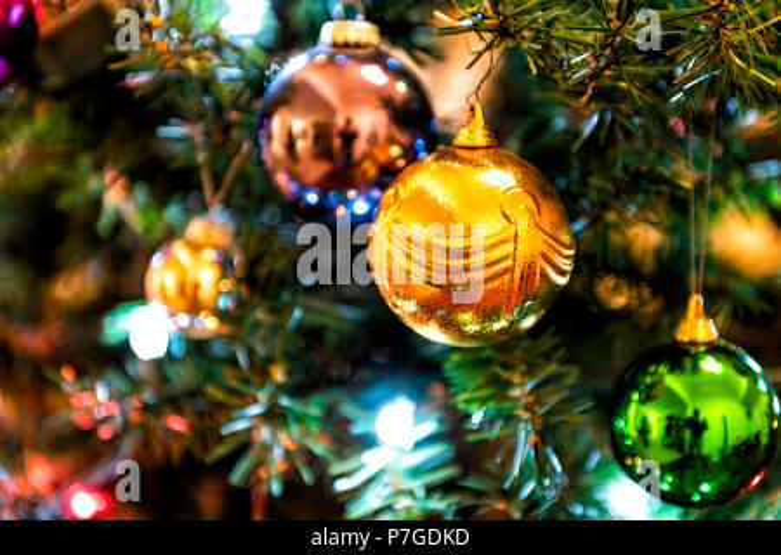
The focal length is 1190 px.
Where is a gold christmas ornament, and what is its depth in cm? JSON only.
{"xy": [471, 241], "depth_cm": 32.7}
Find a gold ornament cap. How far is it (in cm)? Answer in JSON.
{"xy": [349, 33], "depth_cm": 37.6}
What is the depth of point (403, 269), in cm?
33.4
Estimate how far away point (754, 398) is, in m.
0.346
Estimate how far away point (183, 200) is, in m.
0.484
